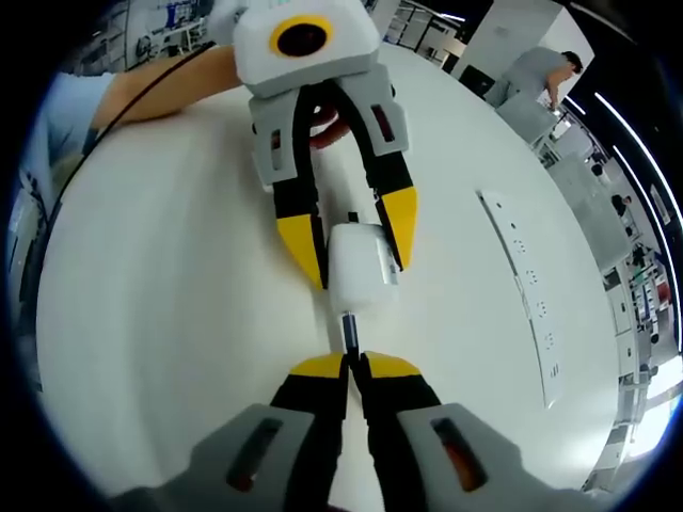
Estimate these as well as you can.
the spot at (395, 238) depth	13 centimeters
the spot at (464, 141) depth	34 centimeters
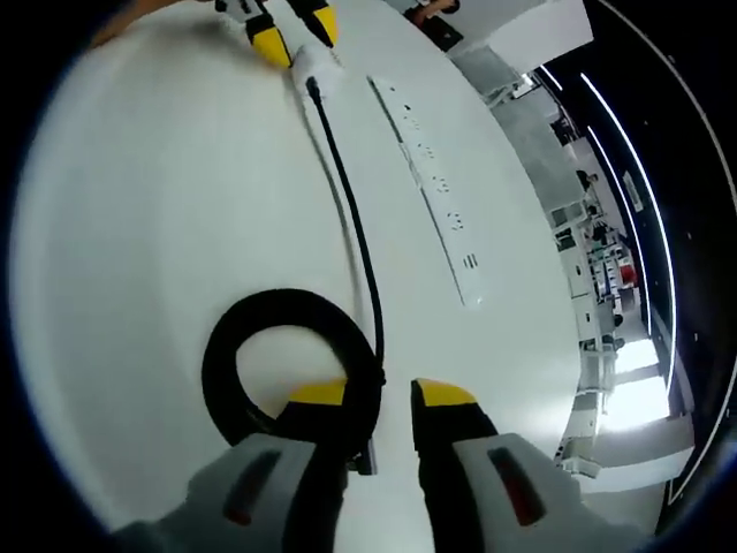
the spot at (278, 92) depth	15 centimeters
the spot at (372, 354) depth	13 centimeters
